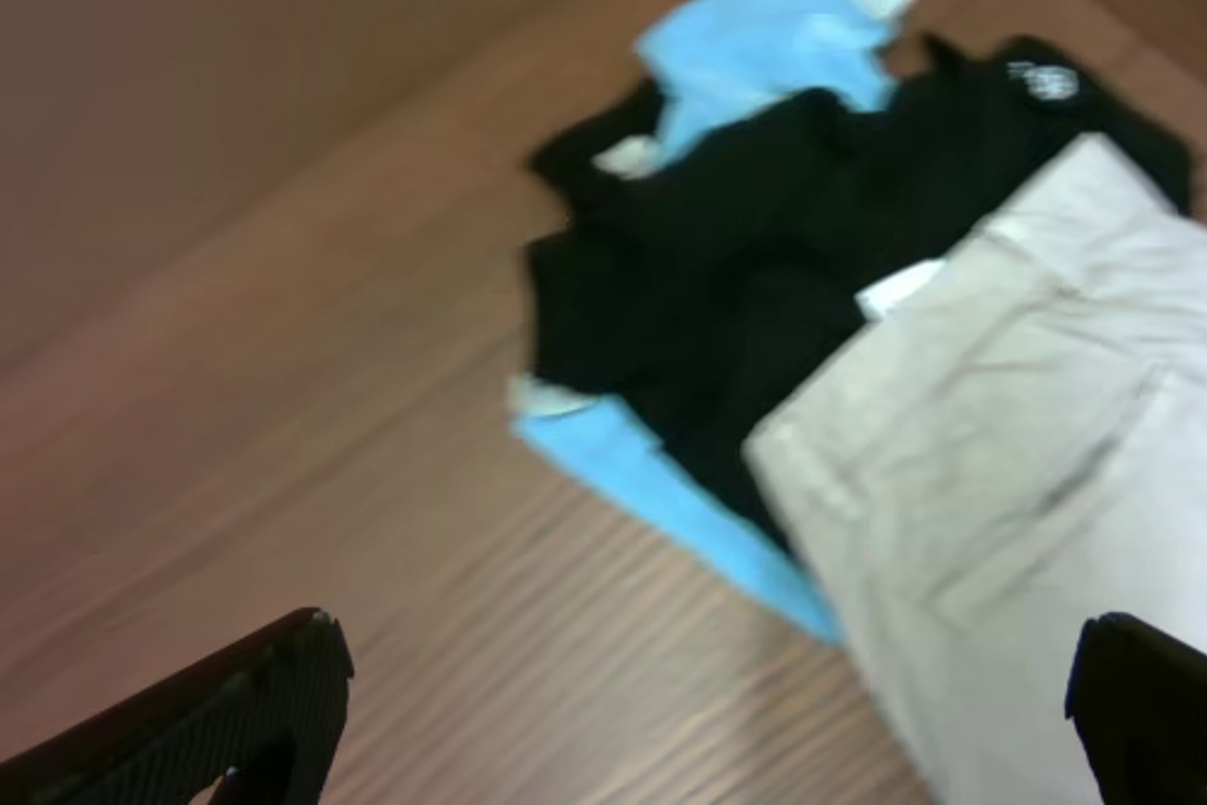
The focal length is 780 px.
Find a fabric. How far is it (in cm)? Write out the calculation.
Location: (772, 37)
Edge pixels: (654, 75), (882, 17)
Apparent size = √((882 − 654)² + (75 − 17)²) = 235 px
Physical size ≈ 13.6 cm
Depth = focal length × physical size / apparent size = 780 × 13.6 / 235 = 45.1 cm
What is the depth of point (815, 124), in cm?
36.6
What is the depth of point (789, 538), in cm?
35.3
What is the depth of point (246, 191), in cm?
44.4
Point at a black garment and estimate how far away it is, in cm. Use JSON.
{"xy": [711, 261], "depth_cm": 34.6}
